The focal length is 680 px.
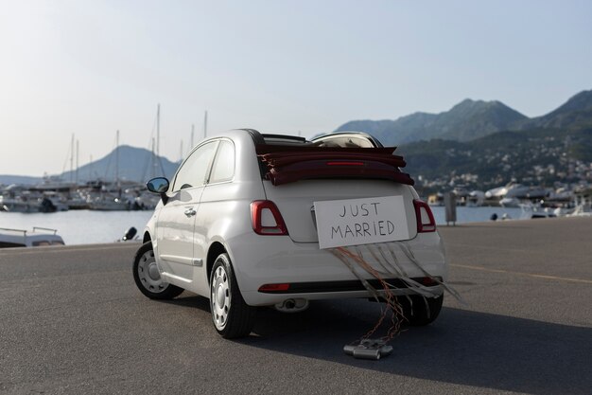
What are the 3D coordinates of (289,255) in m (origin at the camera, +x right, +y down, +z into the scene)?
(-0.05, 0.44, 5.18)

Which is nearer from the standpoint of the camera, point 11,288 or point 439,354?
point 439,354

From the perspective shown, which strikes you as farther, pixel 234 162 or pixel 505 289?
pixel 505 289

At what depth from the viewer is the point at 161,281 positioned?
7.83 m

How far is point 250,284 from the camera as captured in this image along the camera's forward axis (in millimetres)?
5176

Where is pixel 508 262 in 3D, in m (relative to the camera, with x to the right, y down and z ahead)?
(3.87, 1.19, 12.34)

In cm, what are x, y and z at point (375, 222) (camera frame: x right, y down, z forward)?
(65, 20, 551)

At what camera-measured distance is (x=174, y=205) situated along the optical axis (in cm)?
712

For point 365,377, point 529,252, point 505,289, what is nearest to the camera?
point 365,377

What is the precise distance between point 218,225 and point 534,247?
12401 millimetres

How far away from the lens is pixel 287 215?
209 inches

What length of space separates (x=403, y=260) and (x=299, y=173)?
1.11 meters

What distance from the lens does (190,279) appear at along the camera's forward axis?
6.45 meters

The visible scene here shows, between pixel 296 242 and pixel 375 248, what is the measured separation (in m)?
0.67

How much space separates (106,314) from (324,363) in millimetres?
2915

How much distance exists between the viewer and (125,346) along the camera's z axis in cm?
538

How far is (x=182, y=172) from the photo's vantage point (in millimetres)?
7438

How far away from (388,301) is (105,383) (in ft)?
7.52

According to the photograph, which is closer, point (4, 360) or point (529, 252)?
point (4, 360)

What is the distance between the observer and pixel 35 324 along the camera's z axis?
630 centimetres

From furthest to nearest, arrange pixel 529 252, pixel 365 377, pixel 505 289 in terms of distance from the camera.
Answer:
1. pixel 529 252
2. pixel 505 289
3. pixel 365 377

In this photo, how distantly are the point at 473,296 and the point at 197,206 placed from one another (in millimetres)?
3714

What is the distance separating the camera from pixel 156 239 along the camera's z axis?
7.55 metres
